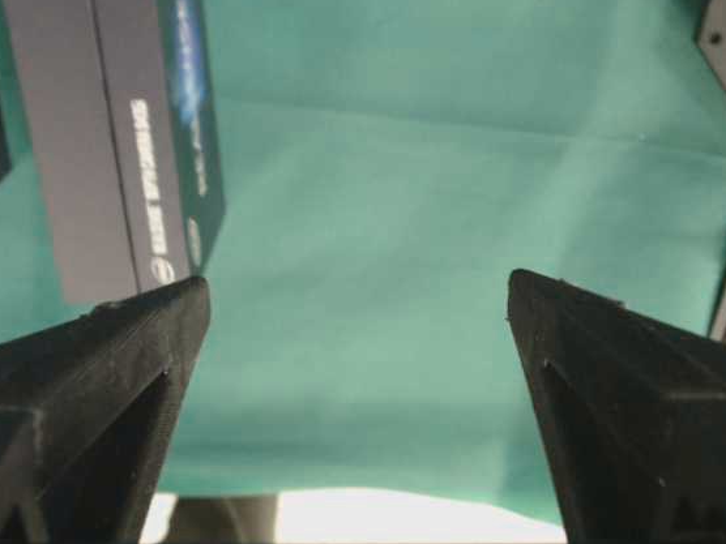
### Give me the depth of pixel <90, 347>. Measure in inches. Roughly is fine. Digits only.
4

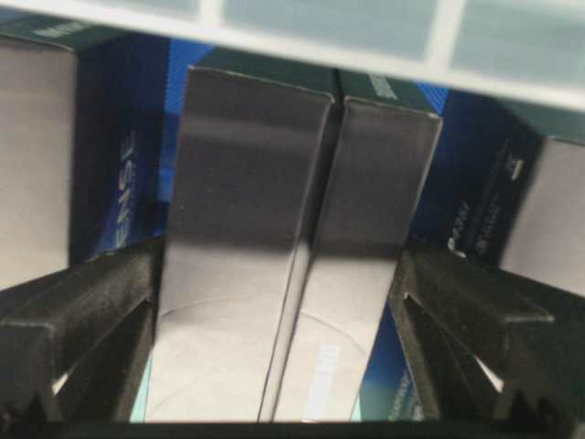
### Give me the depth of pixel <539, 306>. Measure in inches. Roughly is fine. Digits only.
4

